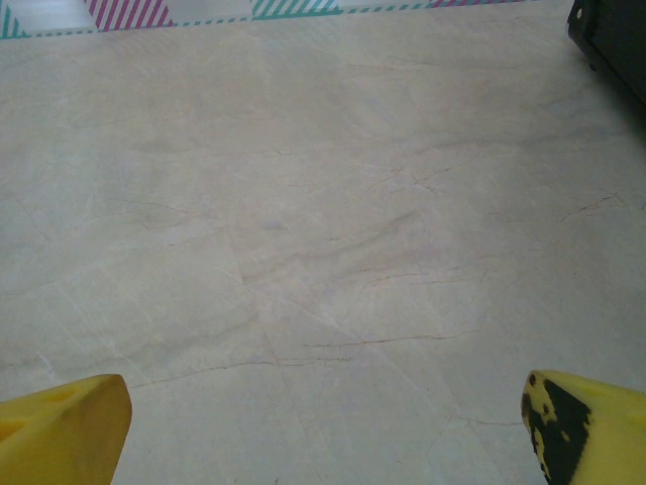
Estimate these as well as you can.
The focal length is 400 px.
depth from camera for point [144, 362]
0.174m
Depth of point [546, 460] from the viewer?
0.085m
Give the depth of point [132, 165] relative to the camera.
0.261m
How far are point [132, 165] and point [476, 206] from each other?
0.215m
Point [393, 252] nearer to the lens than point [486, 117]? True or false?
True
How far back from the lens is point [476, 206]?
0.207m
